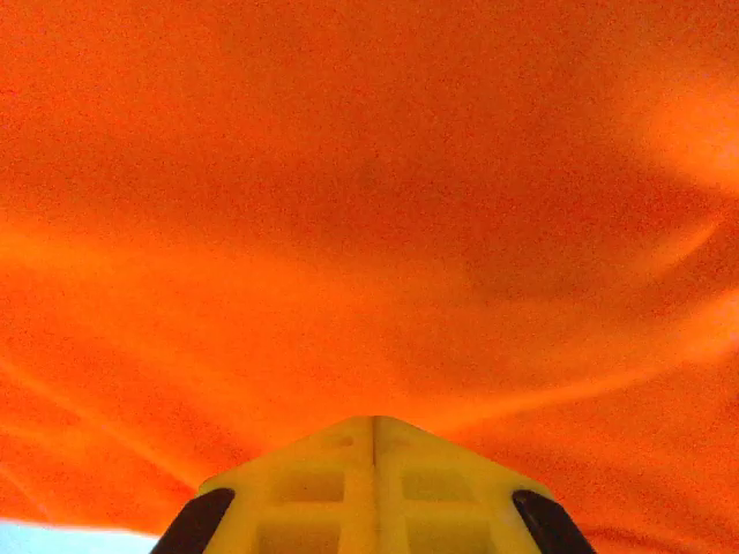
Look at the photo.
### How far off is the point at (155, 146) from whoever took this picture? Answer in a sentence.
The z-distance from the camera to the point at (155, 146) is 0.106 meters.

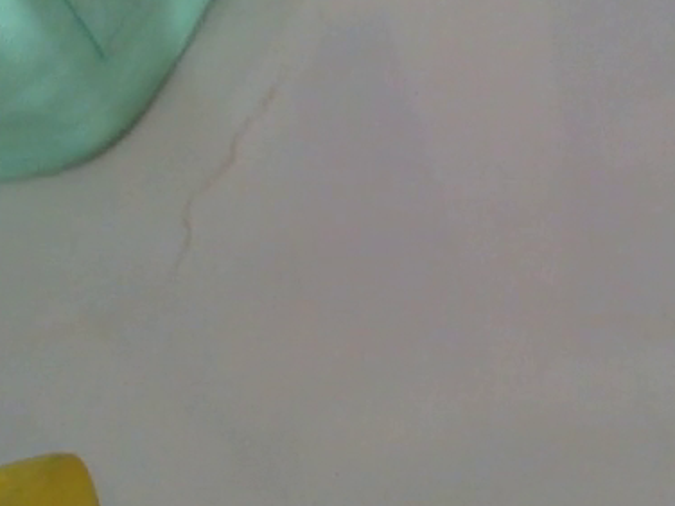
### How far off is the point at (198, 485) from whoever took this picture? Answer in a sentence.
The z-distance from the camera to the point at (198, 485) is 0.185 meters.

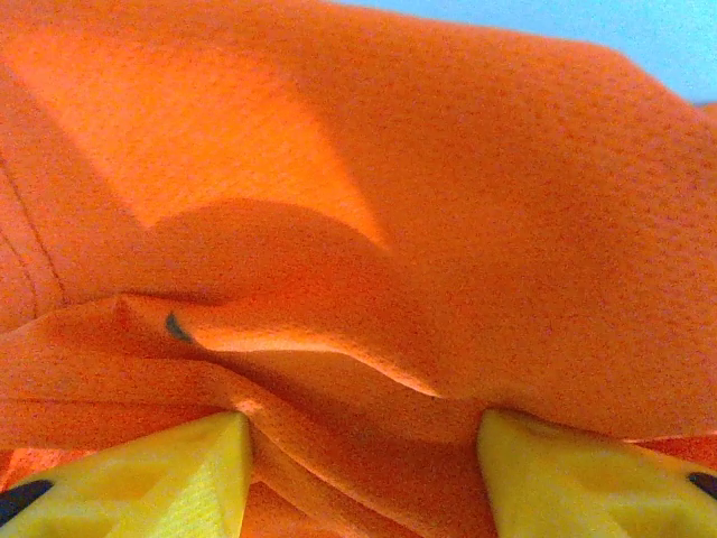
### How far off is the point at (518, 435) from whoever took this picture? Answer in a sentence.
The z-distance from the camera to the point at (518, 435) is 0.077 meters.

